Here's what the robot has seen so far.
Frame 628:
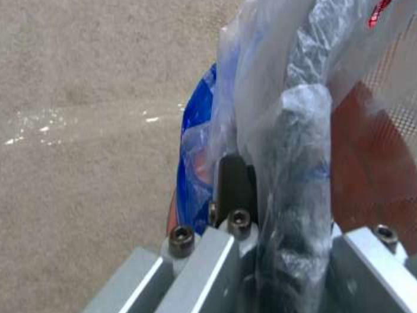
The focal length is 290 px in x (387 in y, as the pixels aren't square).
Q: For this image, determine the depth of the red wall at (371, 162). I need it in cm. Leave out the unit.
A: 21.5
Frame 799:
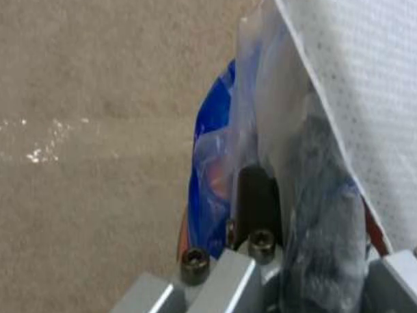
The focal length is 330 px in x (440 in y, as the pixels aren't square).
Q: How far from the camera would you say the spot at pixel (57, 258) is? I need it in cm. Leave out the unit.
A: 40.4
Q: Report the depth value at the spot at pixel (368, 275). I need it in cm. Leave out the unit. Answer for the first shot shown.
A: 7.0
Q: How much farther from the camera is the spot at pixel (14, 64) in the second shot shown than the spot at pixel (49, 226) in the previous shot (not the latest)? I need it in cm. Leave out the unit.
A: 6.7
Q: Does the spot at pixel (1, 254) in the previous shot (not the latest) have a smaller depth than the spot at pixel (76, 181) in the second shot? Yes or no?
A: Yes
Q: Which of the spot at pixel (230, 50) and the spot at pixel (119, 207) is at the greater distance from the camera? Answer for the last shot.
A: spot at pixel (230, 50)
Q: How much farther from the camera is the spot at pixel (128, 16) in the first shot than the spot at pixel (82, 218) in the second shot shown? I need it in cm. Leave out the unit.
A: 8.9
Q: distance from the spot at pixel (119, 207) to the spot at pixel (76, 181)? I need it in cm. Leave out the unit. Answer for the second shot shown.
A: 5.5
